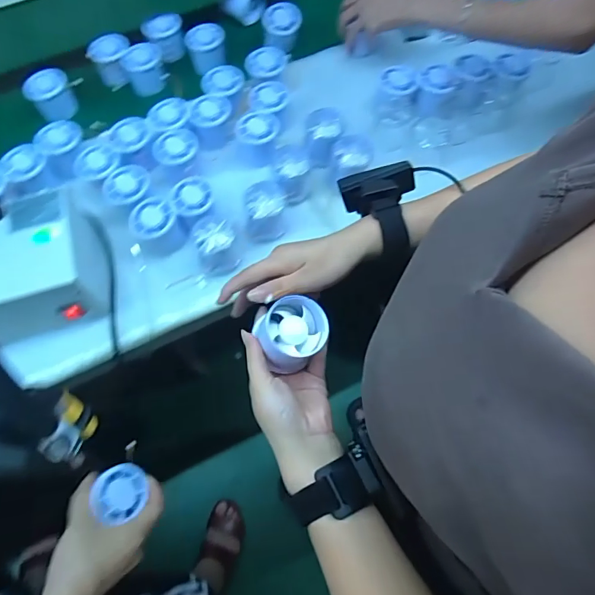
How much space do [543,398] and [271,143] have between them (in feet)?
1.659

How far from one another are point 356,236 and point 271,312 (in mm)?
102

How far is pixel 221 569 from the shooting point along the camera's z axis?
3.374 ft

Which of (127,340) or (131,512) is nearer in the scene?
(131,512)

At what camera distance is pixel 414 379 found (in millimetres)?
227

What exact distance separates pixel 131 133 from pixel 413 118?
0.398 meters

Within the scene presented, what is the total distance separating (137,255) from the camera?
579 millimetres

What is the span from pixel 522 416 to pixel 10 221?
0.522 metres

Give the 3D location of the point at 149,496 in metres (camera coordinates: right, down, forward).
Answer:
(-0.157, 0.208, 0.466)

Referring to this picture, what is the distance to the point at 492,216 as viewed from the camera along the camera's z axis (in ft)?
0.828

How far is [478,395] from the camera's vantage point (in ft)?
0.636

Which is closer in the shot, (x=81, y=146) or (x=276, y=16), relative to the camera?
(x=81, y=146)

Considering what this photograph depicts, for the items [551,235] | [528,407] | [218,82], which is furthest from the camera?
[218,82]

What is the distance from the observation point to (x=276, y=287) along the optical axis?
386 millimetres

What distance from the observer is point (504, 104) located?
629mm

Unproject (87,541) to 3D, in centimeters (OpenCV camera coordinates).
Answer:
(-19.9, 22.9, 41.6)

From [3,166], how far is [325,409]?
53.3 cm

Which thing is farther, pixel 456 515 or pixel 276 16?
pixel 276 16

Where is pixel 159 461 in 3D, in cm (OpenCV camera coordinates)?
(-33.1, 38.9, 104.9)

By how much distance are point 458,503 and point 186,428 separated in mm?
985

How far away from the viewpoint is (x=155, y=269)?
579 millimetres

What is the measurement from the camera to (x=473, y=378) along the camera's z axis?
199 millimetres

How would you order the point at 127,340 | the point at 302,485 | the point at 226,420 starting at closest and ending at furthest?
the point at 302,485 → the point at 127,340 → the point at 226,420
